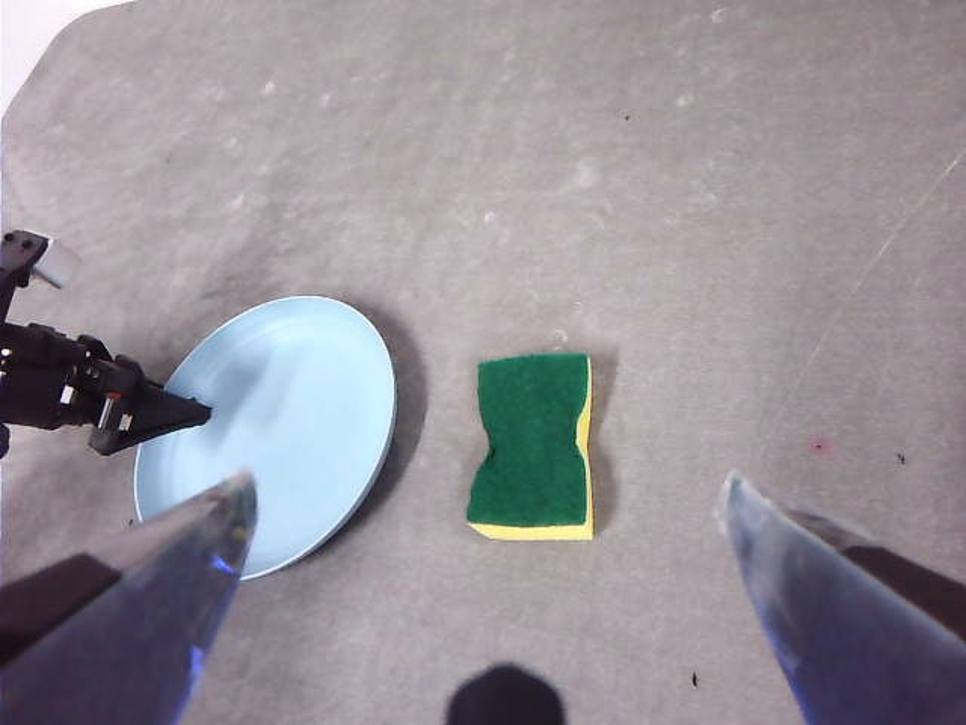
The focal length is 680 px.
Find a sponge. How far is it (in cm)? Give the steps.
Position in the image: (532, 494)
Edge pixels: (529, 355), (529, 539)
Size in the image = 539 - 355 = 184 px
Real size ≈ 10.2 cm
Depth = focal length × real size / size in the image = 680 × 10.2 / 184 = 37.7 cm
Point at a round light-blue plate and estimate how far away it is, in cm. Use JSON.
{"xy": [293, 376], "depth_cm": 48.7}
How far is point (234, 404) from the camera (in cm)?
49.4
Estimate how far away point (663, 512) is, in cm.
36.4
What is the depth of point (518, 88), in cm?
54.8
